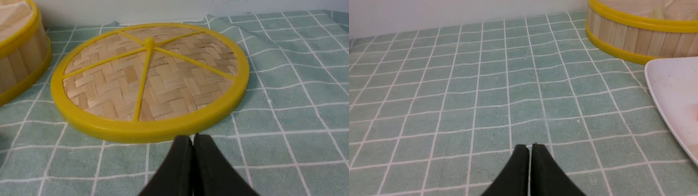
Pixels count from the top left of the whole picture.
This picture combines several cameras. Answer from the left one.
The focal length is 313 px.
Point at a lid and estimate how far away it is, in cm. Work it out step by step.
Location: (149, 78)
Edge pixels: (51, 93), (249, 73)
Apparent size = sqrt((249 - 51)^2 + (93 - 73)^2) = 199 px
Real size ≈ 24.0 cm
Distance from the camera = focal length * real size / apparent size = 313 * 24.0 / 199 = 37.7 cm
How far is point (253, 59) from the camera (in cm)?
43.7
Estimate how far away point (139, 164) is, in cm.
30.0
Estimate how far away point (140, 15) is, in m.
0.56
